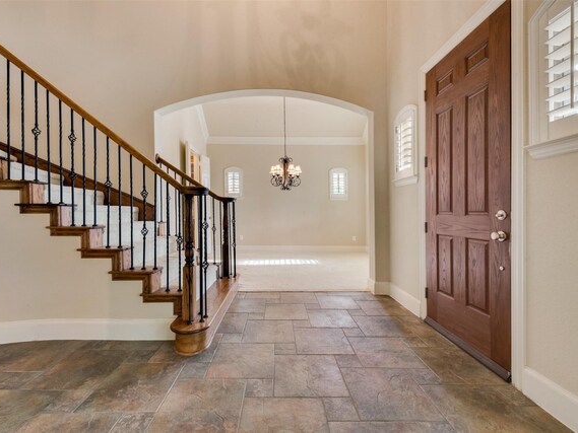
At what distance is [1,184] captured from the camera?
204cm

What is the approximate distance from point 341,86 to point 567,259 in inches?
114

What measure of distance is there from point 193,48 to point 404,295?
3921mm

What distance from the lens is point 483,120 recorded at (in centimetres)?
197

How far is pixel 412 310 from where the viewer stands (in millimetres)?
2876

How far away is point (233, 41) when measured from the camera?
3.39 m

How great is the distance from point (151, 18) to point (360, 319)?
429 cm

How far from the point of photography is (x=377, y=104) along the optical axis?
139 inches

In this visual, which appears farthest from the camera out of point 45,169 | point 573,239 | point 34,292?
point 45,169

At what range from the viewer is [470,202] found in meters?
2.09

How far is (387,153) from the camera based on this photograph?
3.53m

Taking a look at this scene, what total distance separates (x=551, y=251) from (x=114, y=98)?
14.2ft

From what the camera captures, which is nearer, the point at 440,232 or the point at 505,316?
the point at 505,316

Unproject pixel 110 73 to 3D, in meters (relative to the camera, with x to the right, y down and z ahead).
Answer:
(-2.23, -1.78, 3.25)

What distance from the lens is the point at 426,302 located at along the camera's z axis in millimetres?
2672

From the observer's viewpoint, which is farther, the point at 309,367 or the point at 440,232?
the point at 440,232

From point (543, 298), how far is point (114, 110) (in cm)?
434

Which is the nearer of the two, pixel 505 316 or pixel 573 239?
pixel 573 239

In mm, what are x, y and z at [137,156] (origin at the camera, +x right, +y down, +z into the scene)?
(-1311, -517, 2273)

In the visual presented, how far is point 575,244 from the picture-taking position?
139 cm

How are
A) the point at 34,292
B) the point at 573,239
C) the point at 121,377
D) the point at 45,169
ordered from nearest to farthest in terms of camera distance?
the point at 573,239 → the point at 121,377 → the point at 34,292 → the point at 45,169

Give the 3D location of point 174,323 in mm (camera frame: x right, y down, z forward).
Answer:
(-895, 836, 2055)

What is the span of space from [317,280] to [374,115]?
2.53m
